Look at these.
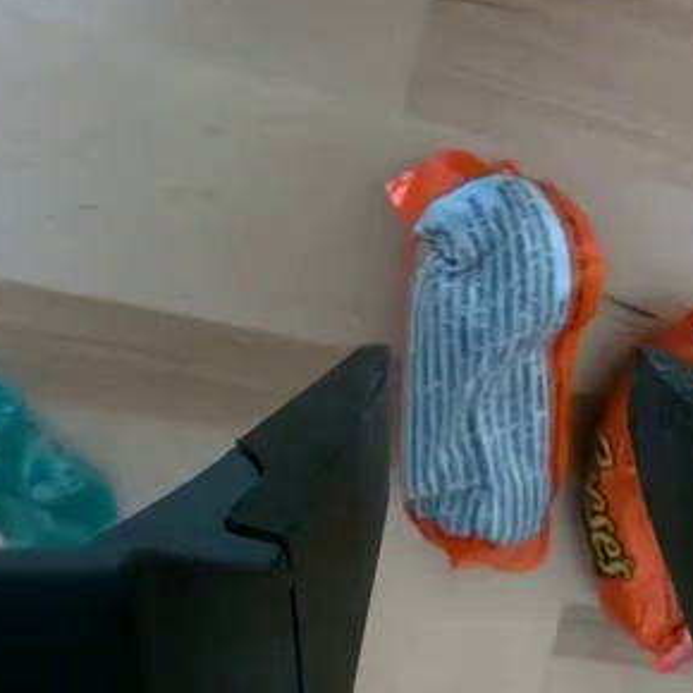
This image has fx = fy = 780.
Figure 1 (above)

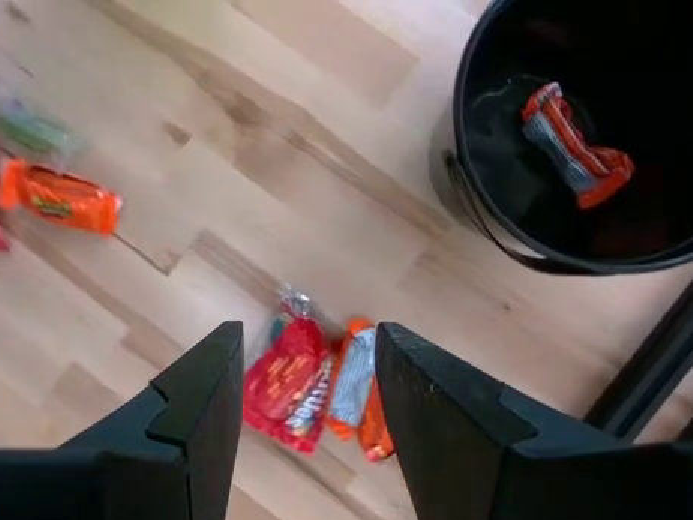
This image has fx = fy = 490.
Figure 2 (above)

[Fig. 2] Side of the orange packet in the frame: left.
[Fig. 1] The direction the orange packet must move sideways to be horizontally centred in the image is left.
